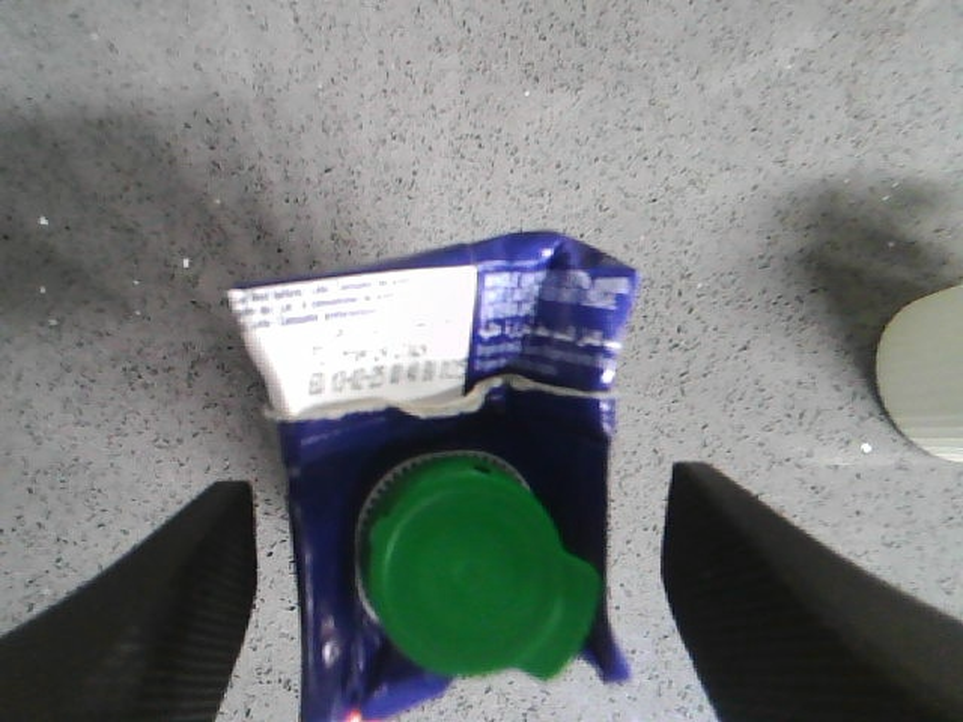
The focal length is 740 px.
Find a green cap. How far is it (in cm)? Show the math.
Location: (474, 570)
Endpoints: (387, 474), (551, 677)
Span in the image = sqrt((551 - 387)**2 + (677 - 474)**2) = 261 px
True span ~ 4.0 cm
Distance = focal length * true span / span in the image = 740 * 4.0 / 261 = 11.3 cm
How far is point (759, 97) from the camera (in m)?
0.370
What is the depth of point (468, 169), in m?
0.344
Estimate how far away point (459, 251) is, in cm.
12.0
